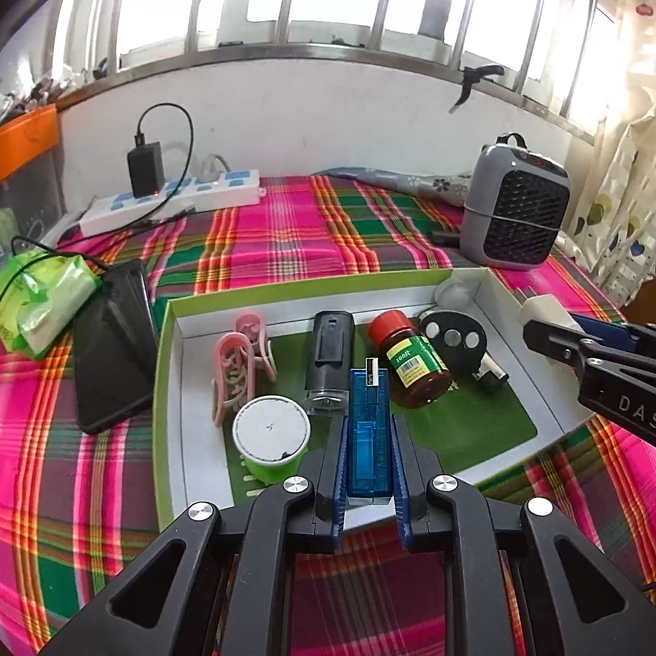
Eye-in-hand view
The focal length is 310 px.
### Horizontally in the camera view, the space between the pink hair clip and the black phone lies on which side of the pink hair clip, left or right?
Left

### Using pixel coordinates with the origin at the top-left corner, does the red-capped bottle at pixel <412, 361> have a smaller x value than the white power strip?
No

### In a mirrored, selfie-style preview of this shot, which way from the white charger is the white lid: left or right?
Right

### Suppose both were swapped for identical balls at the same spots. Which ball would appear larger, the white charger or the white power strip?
The white charger

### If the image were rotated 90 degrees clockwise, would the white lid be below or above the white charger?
Above

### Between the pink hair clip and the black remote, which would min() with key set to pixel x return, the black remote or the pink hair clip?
The pink hair clip

